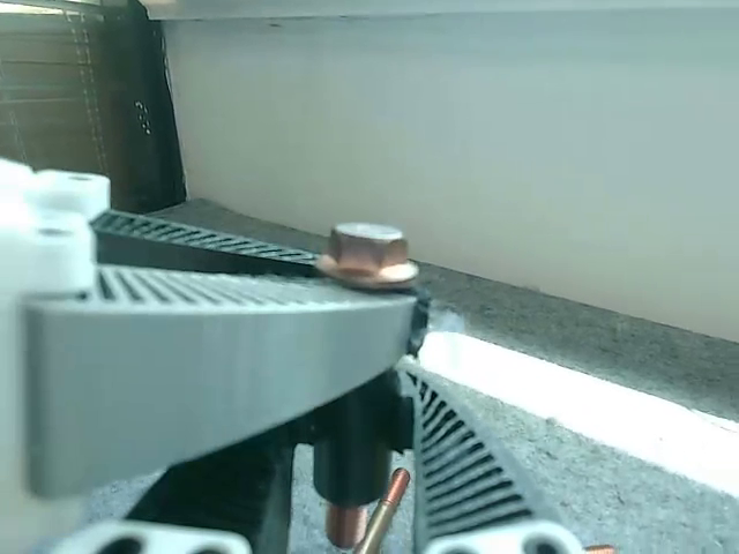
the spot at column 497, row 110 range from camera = 467 mm
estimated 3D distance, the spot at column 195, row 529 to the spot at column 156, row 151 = 756 mm
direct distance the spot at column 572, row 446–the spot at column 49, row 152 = 663 mm
